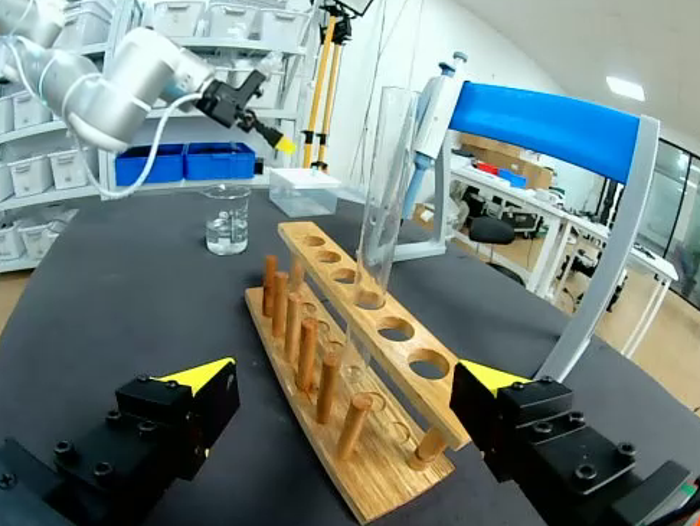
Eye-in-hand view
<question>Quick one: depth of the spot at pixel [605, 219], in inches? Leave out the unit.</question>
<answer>83.4</answer>
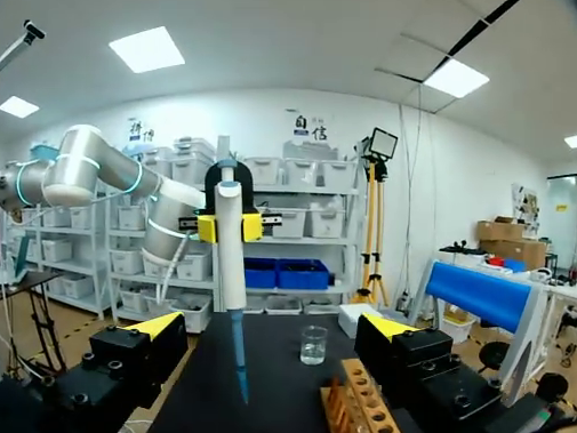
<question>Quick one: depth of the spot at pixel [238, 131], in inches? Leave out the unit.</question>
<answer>97.7</answer>
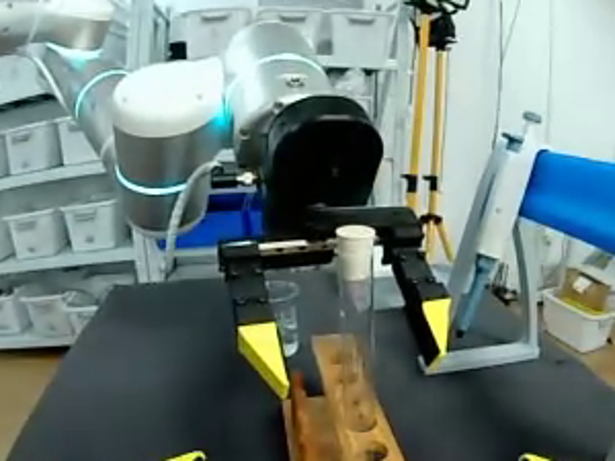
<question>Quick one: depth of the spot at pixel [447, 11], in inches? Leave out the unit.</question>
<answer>69.0</answer>
